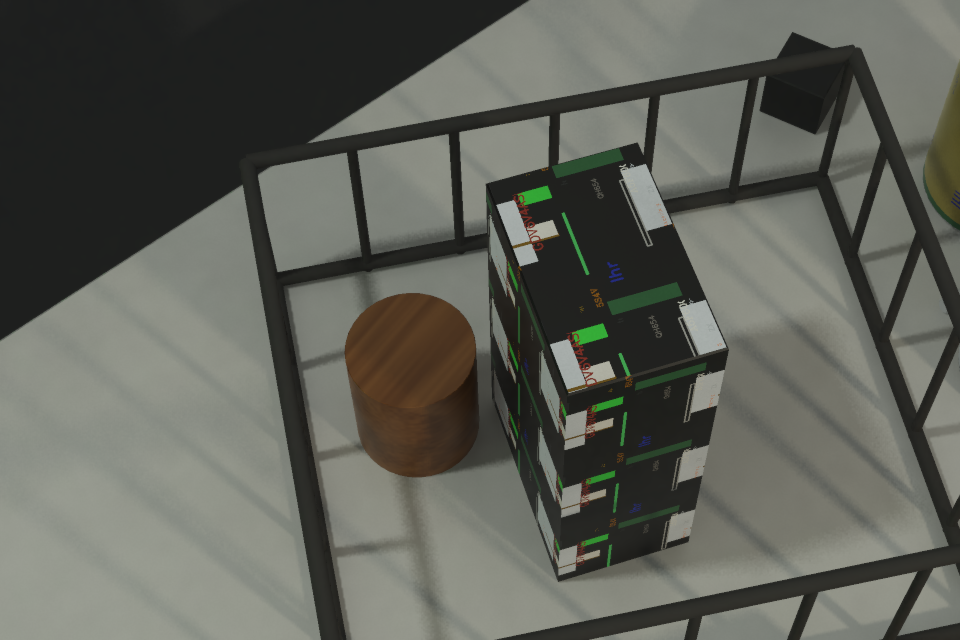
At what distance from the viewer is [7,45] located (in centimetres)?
95.9

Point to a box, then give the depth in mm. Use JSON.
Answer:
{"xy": [600, 358], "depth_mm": 652}

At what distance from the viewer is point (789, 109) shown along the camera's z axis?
0.917 metres

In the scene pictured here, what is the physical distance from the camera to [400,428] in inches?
31.00

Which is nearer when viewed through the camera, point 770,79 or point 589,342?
point 589,342

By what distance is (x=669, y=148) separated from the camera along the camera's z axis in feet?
3.023

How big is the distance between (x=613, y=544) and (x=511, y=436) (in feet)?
0.238

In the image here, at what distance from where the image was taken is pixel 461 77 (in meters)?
0.947

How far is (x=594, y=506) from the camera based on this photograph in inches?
29.19

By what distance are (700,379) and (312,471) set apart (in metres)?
0.229

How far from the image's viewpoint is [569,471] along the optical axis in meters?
0.703

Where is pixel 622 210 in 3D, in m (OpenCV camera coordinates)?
(0.055, -0.042, 0.684)

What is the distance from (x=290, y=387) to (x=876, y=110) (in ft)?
0.949

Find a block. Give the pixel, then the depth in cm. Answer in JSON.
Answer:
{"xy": [802, 88], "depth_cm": 89.9}

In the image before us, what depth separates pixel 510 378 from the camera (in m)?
0.772

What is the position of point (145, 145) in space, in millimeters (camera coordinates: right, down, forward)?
(-207, -108, 1101)

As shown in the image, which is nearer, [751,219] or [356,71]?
[751,219]

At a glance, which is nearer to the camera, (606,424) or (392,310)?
(606,424)

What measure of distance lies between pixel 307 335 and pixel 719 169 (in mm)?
228
